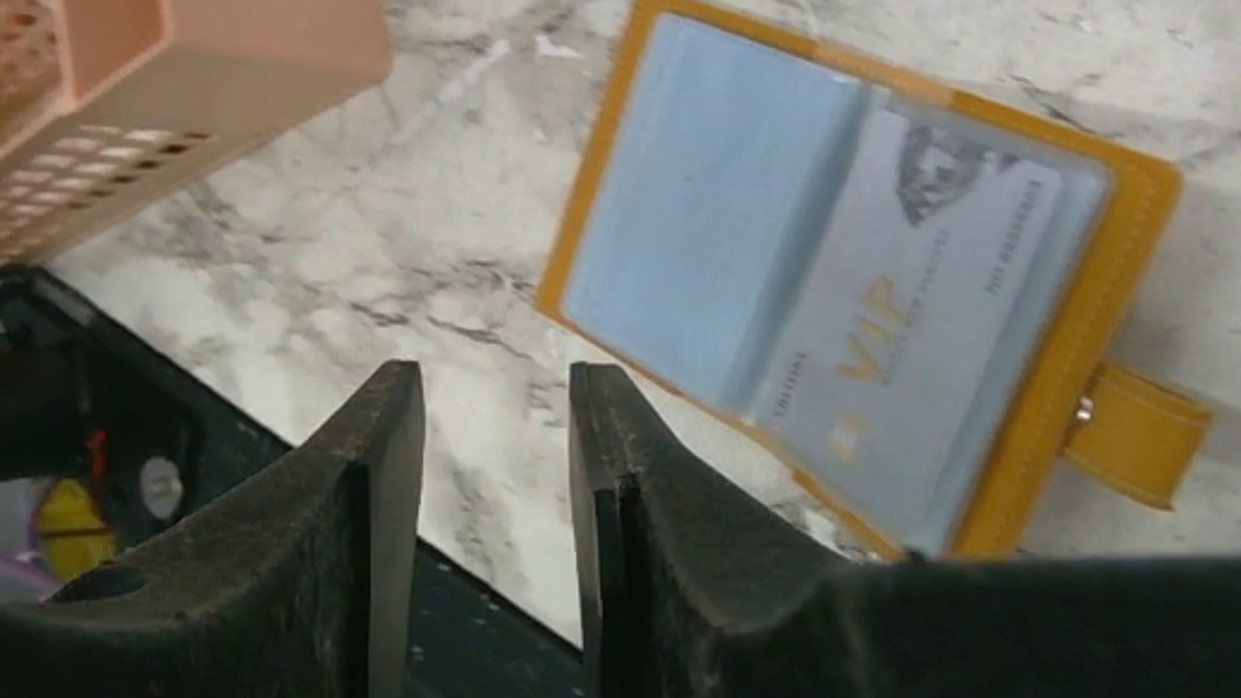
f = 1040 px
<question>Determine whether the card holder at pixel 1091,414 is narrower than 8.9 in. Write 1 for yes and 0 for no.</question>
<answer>1</answer>
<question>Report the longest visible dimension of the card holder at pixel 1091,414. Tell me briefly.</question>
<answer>I'd say 6.7 in.</answer>
